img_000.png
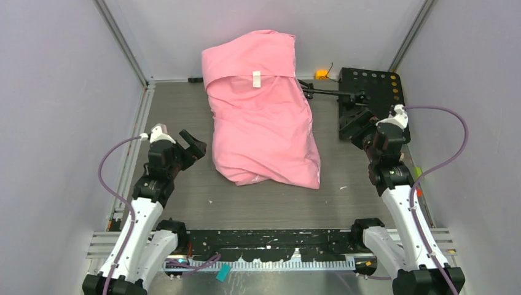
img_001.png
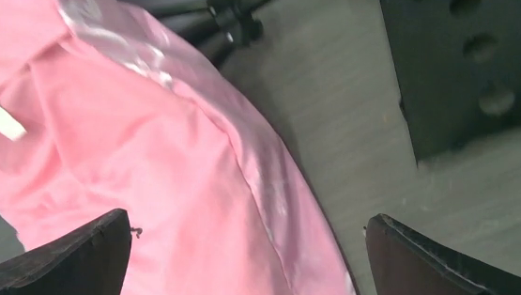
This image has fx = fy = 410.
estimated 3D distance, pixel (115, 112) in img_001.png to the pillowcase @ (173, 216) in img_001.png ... 0.119 meters
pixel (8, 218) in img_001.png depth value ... 0.509 meters
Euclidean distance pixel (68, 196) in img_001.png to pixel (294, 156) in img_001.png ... 0.266 meters
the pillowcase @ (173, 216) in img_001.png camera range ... 0.372 meters
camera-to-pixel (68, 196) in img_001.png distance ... 0.465 meters
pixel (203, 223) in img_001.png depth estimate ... 0.353 meters
